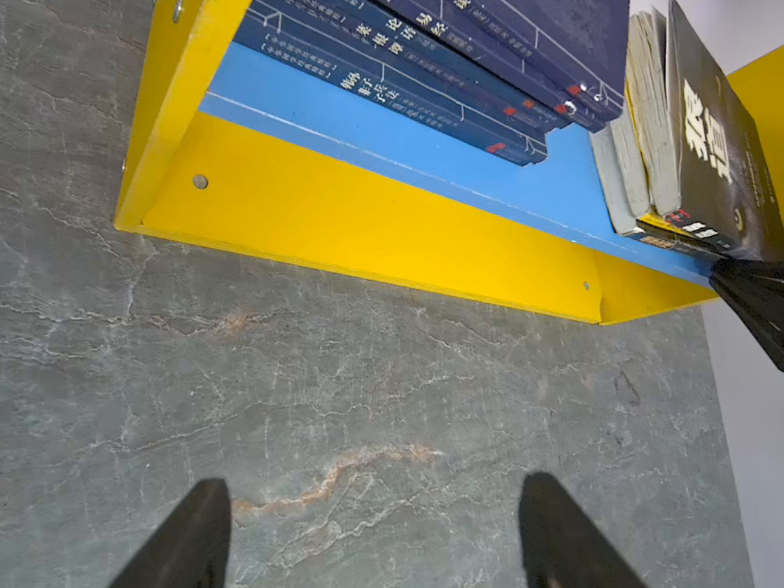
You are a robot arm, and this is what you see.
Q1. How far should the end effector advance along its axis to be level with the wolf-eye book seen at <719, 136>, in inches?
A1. About 11.1 inches.

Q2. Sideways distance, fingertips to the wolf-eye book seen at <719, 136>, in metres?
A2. 0.267 metres to the right.

